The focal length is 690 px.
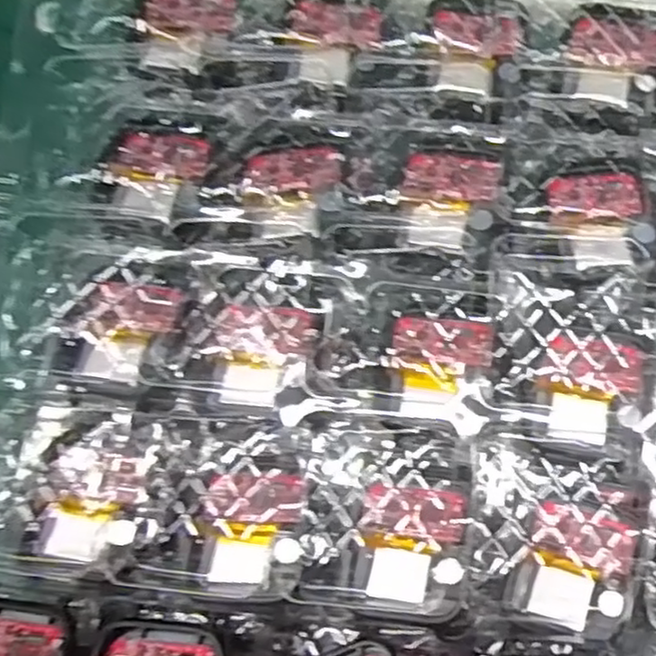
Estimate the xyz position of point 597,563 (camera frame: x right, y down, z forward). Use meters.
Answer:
(0.075, 0.066, 0.177)

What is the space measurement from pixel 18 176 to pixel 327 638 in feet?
0.557

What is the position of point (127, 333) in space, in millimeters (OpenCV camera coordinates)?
(-57, 3, 231)

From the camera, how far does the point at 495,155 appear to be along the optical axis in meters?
0.215

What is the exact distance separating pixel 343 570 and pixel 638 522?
8.5cm

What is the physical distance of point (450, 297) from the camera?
0.676 feet

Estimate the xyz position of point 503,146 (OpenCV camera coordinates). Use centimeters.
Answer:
(5.6, -5.6, 21.4)

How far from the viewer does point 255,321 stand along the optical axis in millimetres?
218

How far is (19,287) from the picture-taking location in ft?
0.795

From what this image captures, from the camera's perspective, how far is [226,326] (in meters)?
0.220

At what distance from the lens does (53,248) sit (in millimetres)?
249

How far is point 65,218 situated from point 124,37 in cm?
6.4

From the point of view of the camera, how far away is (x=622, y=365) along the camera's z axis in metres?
0.189

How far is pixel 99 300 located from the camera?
235mm

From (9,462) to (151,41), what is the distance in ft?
0.469

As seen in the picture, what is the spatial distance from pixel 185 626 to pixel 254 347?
0.080m

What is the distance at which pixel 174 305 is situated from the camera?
23.1 centimetres

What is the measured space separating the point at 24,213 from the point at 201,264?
0.054 meters
